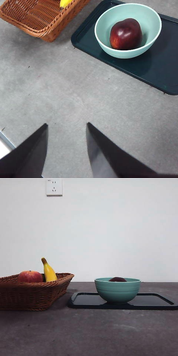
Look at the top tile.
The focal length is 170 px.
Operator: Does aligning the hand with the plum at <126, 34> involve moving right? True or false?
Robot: True.
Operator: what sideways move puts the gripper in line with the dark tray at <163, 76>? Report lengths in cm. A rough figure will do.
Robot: right by 18
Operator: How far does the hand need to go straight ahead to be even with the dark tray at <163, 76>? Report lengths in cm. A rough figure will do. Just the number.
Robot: 20
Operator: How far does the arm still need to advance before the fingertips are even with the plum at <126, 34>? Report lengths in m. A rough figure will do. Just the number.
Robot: 0.22
